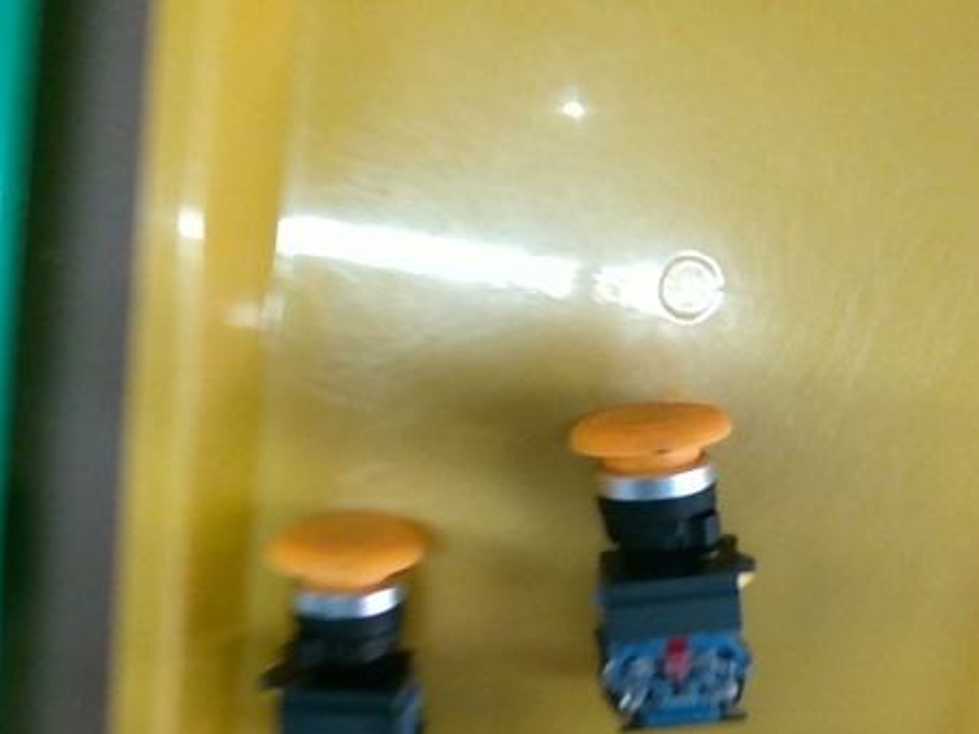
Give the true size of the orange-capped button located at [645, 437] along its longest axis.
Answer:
About 3.7 cm, I think.
